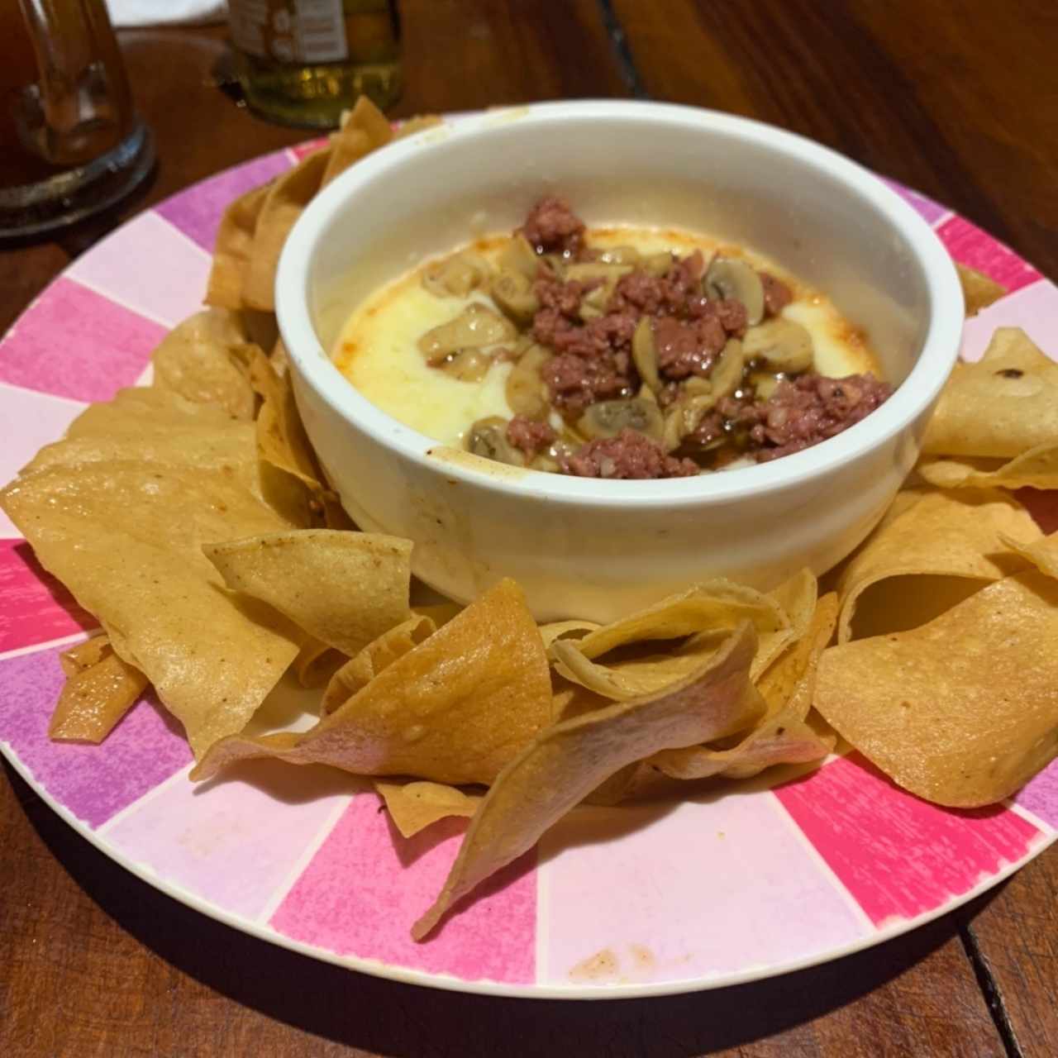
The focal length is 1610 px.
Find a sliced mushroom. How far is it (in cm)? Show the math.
Position in the image: (467, 331)
Edges: (419, 345), (509, 321)
Apparent span = √((509 - 419)² + (345 - 321)²) = 93 px
Physical span ≈ 2.2 cm
Distance from the camera = focal length × physical span / apparent span = 1610 × 2.2 / 93 = 38.1 cm
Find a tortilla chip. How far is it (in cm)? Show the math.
Position in the image: (433, 705)
Edges: (192, 778), (544, 660)
Apparent span = √((544 - 192)² + (778 - 660)²) = 371 px
Physical span ≈ 6.7 cm
Distance from the camera = focal length × physical span / apparent span = 1610 × 6.7 / 371 = 29.1 cm
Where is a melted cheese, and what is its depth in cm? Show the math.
Position in the image: (460, 401)
Edges: (337, 363), (828, 304)
Apparent span = √((828 - 337)² + (363 - 304)²) = 495 px
Physical span ≈ 11.6 cm
Distance from the camera = focal length × physical span / apparent span = 1610 × 11.6 / 495 = 37.7 cm
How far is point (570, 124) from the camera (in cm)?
39.2
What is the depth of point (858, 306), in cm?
37.8
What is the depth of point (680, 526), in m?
0.30
